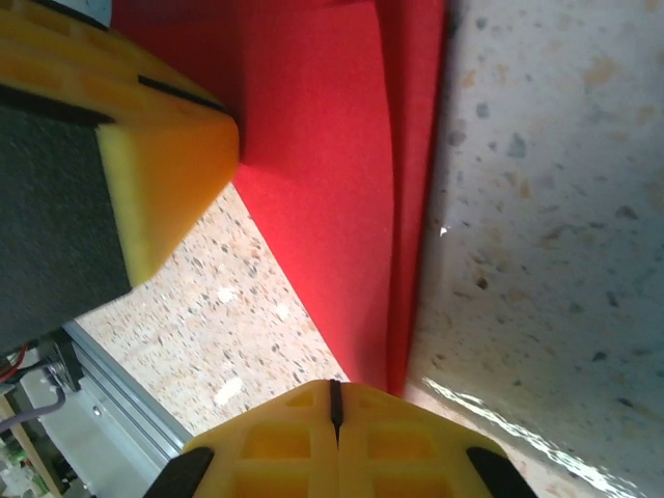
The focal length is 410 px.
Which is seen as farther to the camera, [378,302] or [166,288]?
[166,288]

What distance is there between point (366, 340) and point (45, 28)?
0.303ft

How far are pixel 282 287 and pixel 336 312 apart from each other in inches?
0.90

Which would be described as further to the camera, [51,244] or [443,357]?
[443,357]

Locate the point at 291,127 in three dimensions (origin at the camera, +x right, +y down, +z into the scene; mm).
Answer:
(-9, -27, 86)

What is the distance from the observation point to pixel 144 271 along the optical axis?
0.081 metres

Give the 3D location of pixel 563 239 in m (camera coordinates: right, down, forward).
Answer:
(0.036, -0.002, 0.064)

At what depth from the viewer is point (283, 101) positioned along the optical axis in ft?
0.277

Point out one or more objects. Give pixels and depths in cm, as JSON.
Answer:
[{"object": "paper", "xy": [332, 156], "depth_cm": 8.2}]

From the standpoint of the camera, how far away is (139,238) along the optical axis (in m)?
0.075

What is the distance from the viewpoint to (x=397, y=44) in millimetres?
66

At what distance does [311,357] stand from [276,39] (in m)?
0.084

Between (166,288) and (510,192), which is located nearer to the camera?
(510,192)

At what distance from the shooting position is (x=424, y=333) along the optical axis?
0.294ft

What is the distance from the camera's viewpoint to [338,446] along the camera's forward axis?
0.207ft

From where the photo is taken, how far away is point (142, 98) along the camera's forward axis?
7.7 cm

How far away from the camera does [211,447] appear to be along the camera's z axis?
0.205 feet

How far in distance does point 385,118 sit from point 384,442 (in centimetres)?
5.7
